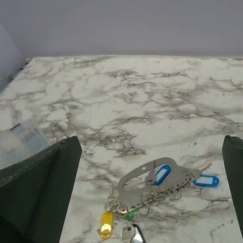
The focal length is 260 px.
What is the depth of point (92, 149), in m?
0.58
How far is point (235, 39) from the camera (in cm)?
67.0
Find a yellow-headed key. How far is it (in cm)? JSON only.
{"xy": [106, 224], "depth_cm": 45.4}
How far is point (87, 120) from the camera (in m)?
0.65
